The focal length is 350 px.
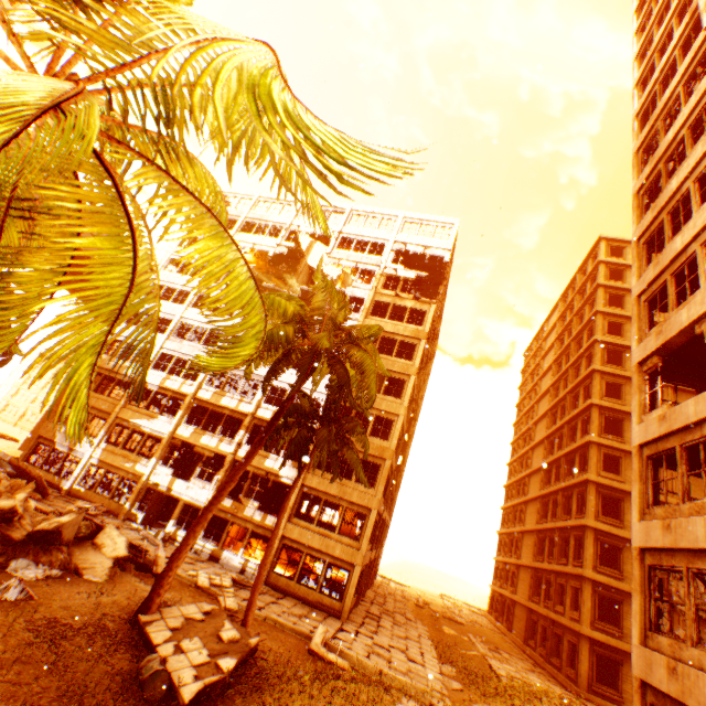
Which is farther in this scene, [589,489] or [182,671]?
[589,489]

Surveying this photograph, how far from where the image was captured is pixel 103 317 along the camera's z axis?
334cm

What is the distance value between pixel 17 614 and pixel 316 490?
1503 centimetres

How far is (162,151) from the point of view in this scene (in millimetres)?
4797

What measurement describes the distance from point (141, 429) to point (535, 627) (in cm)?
3395

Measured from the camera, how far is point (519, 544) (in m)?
36.6

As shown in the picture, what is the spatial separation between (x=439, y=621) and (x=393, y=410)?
702 inches

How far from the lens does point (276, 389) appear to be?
29359mm

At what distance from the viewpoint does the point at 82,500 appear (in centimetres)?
2141

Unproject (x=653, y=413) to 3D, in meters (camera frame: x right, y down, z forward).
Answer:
(9.36, 1.87, 10.99)

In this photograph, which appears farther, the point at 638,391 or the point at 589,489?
the point at 589,489

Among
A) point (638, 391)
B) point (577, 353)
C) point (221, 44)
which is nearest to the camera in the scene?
point (221, 44)

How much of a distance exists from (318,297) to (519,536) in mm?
37599

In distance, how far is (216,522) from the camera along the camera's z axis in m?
33.1

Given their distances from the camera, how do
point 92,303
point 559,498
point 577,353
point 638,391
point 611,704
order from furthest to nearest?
point 577,353
point 559,498
point 611,704
point 638,391
point 92,303

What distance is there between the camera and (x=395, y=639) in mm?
18797

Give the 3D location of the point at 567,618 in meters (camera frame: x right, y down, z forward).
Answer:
(14.44, 17.85, 23.75)

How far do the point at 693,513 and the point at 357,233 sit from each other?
93.3 feet

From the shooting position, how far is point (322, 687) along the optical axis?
29.1ft

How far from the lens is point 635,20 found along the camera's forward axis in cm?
2308

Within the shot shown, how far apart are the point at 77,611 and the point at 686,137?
24.9 m

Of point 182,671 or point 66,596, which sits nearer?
point 182,671

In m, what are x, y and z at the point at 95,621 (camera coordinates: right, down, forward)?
(-6.74, 7.03, 9.24)
